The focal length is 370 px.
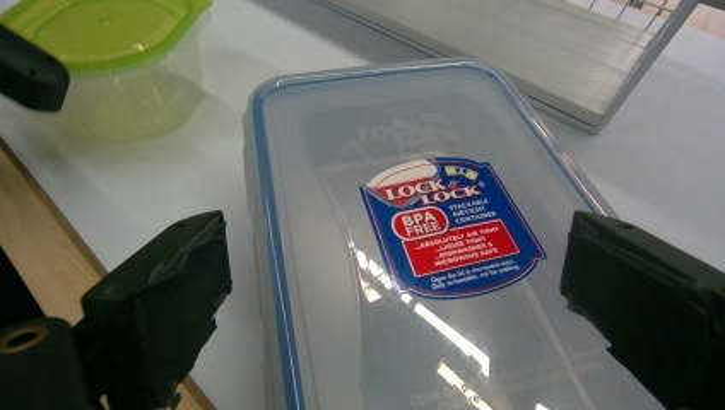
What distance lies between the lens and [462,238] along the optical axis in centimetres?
12.3

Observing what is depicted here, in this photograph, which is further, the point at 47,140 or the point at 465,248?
the point at 47,140

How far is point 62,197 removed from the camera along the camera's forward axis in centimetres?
20.9

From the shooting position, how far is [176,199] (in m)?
0.213

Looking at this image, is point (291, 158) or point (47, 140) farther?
point (47, 140)

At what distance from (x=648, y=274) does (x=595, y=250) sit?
1.3cm

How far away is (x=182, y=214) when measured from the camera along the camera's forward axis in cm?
20.7

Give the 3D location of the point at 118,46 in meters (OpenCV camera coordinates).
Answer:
(-0.127, -0.082, 0.192)

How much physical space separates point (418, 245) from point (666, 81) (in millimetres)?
316

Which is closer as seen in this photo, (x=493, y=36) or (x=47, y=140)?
(x=47, y=140)

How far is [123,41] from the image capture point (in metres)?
0.194

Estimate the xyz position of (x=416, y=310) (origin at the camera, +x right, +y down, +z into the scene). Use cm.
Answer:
(1.6, 3.1, 10.9)

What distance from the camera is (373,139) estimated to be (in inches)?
5.84

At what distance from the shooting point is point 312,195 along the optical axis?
13.1cm

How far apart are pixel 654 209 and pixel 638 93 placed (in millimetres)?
121

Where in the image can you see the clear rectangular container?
[411, 238]

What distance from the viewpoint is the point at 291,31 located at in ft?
1.051
